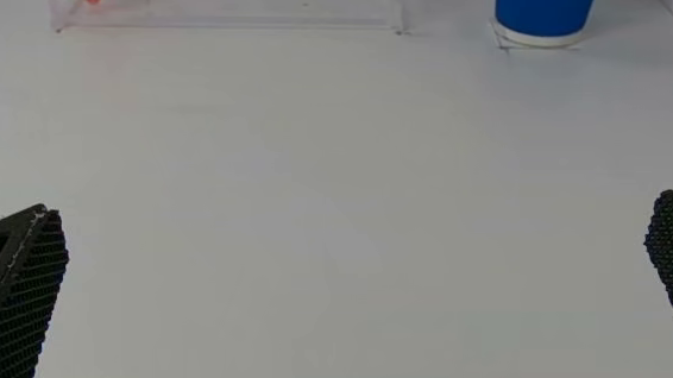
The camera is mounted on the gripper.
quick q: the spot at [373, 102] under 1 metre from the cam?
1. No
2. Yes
2.
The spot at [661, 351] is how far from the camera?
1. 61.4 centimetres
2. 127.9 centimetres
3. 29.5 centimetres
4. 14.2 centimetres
3.
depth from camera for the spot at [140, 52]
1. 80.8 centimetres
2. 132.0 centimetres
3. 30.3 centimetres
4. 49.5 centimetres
4.
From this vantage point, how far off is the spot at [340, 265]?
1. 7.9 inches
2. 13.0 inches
2.
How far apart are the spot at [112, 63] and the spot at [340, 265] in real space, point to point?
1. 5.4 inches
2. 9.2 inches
2.
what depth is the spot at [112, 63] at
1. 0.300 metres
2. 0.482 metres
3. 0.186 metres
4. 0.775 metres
2.
